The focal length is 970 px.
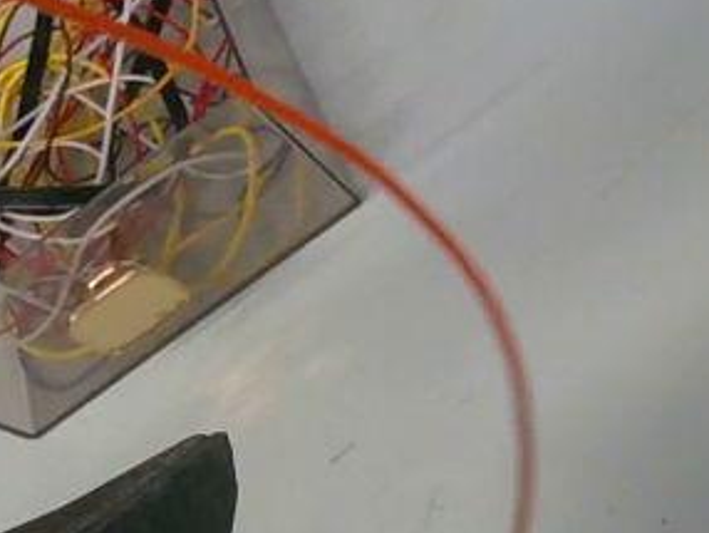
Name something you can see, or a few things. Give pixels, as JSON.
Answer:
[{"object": "orange cable", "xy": [521, 400]}, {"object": "clear box", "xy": [58, 167]}]

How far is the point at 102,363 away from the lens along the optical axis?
0.37 metres

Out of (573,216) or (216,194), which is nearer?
(573,216)

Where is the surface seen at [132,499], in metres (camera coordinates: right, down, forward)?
(-0.026, 0.027, 0.117)

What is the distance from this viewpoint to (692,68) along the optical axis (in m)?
0.30

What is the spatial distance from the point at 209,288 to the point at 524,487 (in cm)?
14.3

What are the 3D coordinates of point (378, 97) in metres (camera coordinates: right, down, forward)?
(0.010, -0.062, 0.370)

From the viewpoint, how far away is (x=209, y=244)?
1.124ft

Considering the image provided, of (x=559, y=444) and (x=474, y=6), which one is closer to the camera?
(x=559, y=444)

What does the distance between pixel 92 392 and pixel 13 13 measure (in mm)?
171

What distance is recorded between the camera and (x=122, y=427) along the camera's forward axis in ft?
1.19

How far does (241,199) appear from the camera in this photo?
33.4 centimetres

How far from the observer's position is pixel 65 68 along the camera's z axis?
41.6cm

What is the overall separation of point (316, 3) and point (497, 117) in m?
0.12

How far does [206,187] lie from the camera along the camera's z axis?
0.33 m

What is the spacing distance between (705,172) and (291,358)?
0.486ft

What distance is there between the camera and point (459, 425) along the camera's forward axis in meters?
0.28

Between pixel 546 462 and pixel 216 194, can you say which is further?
pixel 216 194
